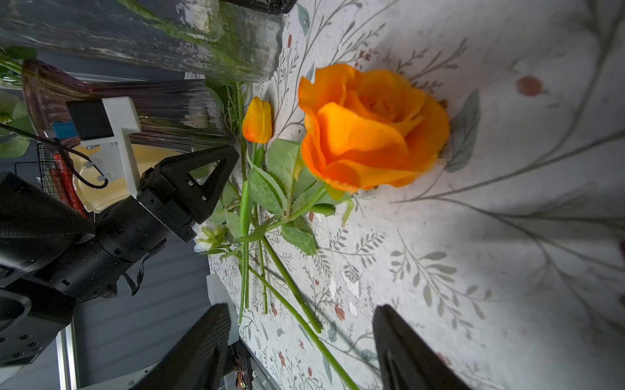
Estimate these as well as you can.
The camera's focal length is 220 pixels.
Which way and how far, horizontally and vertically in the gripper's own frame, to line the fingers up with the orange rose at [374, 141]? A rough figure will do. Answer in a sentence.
The in-plane displacement from the gripper axis to the orange rose at [374, 141] amounts to 3 cm to the right and 7 cm up.

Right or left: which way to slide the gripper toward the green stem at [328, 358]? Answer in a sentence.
To reach the green stem at [328, 358], the hand has to go right.

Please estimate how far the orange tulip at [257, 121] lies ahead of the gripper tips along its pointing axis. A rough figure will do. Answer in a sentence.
For the fingertips to be even with the orange tulip at [257, 121], the arm must advance 18 cm.

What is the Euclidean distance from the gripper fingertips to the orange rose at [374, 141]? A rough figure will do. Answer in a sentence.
Measured at the fingertips, my distance to the orange rose at [374, 141] is 7 cm.

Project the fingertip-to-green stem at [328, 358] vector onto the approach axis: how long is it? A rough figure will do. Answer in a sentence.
Only counting the approach direction, the green stem at [328, 358] is forward of the fingertip plane by 5 cm.

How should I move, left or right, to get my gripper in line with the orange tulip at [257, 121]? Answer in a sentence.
In the photo, the orange tulip at [257, 121] is found to the left of the gripper.

